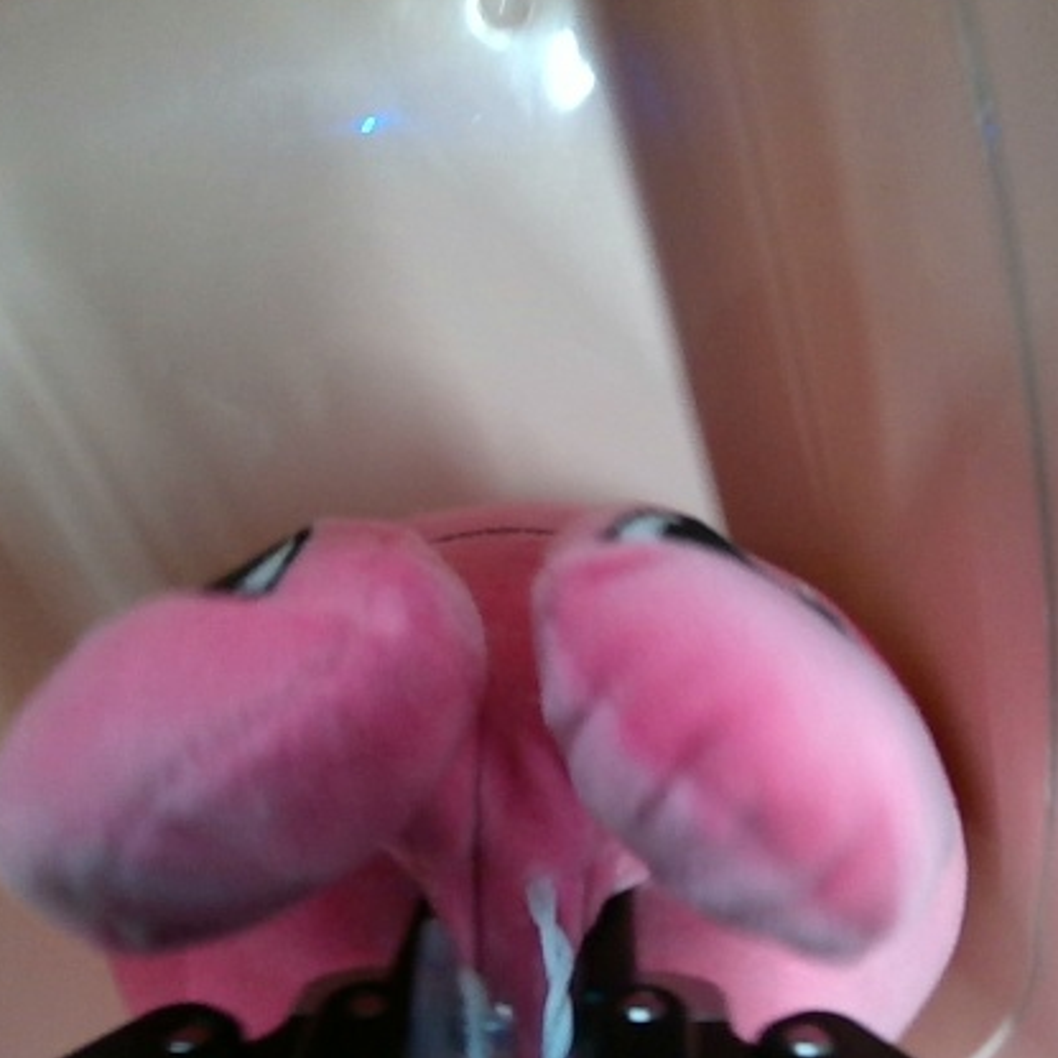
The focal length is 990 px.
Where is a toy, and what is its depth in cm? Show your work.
Location: (506, 715)
Endpoints: (121, 983), (880, 664)
Span in pixels = sqrt((880 - 121)^2 + (983 - 664)^2) = 823 px
Physical span: about 12.4 cm
Distance = focal length * physical span / span in pixels = 990 * 12.4 / 823 = 14.9 cm
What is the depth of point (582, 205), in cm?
21.9
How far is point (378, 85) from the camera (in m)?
0.202
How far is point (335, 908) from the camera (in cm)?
14.5
